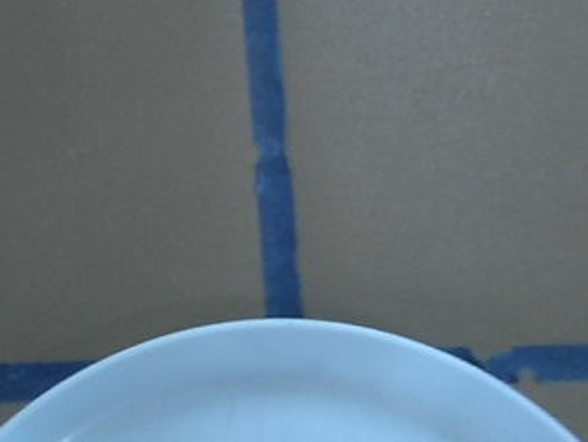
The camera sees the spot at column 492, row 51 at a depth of nine inches.
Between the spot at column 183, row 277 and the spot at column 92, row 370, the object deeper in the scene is the spot at column 183, row 277.
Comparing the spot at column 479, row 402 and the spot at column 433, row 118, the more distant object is the spot at column 433, row 118.
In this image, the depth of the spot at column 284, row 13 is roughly nine inches.
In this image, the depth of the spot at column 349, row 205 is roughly nine inches.
